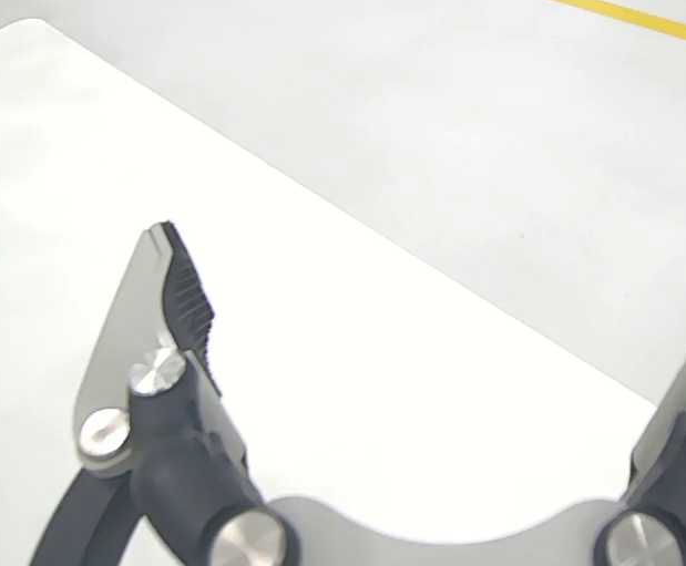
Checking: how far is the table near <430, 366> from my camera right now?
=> 0.347 m
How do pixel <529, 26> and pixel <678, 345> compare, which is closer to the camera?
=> Pixel <678, 345>
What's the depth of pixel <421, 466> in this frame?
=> 0.317 m
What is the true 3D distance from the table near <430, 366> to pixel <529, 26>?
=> 1.523 m
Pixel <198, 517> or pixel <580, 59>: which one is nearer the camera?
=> Pixel <198, 517>
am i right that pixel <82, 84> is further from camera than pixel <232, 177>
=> Yep
